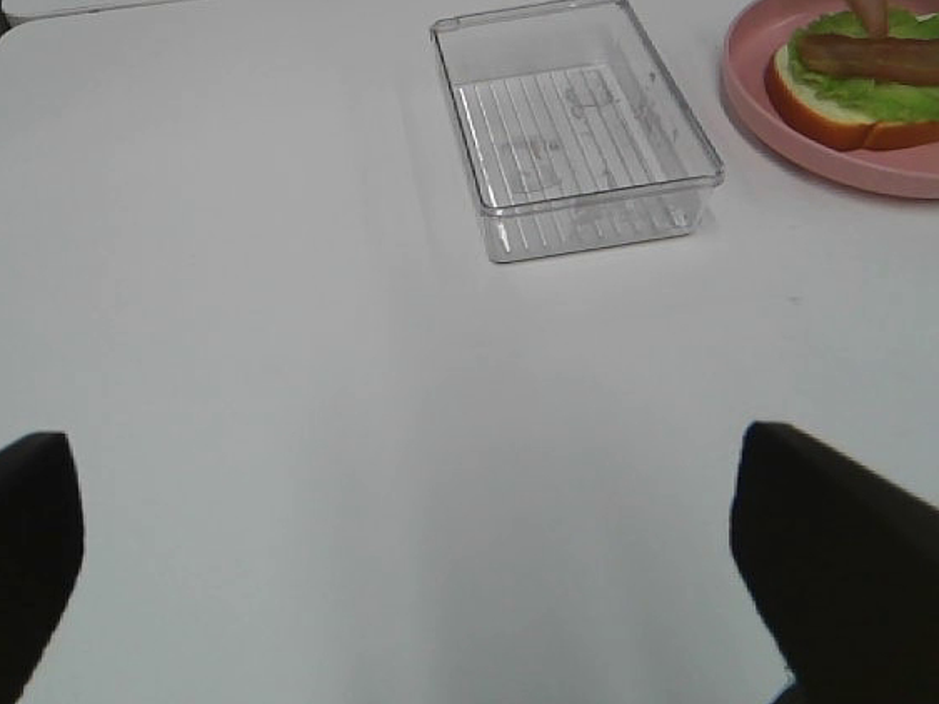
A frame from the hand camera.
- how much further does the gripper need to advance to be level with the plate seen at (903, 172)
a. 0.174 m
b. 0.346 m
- b
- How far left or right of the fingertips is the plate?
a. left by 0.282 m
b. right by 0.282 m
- b
